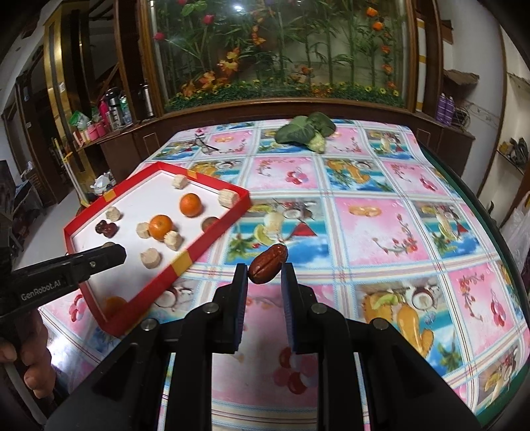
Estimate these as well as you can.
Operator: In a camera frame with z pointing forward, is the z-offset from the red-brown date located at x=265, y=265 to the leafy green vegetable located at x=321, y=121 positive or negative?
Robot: positive
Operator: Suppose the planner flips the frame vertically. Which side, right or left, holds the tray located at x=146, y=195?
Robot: left
